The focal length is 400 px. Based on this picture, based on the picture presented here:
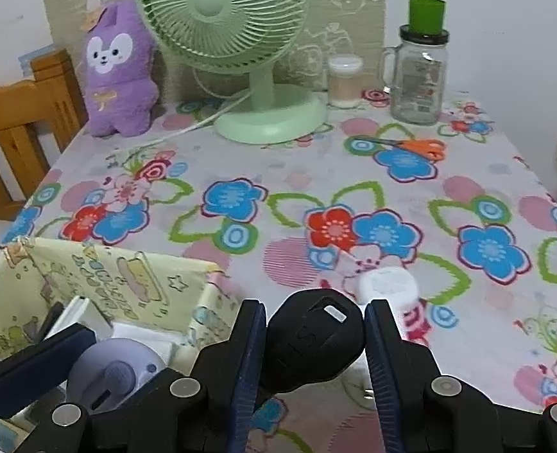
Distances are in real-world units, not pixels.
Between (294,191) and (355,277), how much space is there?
14.5 cm

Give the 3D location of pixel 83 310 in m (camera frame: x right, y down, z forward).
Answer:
(-0.157, 0.068, 0.285)

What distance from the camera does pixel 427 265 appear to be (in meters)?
0.355

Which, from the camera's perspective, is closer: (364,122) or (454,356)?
(454,356)

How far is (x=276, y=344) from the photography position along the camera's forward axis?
0.400ft

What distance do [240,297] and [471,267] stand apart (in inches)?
8.64

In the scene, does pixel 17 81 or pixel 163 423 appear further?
pixel 17 81

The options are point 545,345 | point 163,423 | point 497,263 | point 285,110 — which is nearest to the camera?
point 163,423

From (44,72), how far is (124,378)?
677 millimetres

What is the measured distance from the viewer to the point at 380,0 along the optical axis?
0.560 metres

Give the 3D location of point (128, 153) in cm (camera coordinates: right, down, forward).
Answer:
(-22.8, -10.7, 55.9)

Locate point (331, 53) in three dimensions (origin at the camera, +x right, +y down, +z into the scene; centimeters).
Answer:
(8.7, -29.5, 62.7)

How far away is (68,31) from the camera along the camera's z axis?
1.915 feet

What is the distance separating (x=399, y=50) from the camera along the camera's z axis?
504 millimetres

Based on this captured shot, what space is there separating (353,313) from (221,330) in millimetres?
143

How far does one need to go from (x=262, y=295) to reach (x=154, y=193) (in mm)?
220

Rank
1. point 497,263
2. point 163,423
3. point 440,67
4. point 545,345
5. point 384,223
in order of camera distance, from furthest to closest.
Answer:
1. point 440,67
2. point 384,223
3. point 497,263
4. point 545,345
5. point 163,423

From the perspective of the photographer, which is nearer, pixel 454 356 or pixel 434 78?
pixel 454 356

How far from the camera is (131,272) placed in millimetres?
269

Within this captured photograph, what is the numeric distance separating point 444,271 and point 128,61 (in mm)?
529

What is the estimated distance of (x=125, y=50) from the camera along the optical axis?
540 millimetres

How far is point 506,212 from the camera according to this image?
1.306ft

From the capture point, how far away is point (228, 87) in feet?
2.193
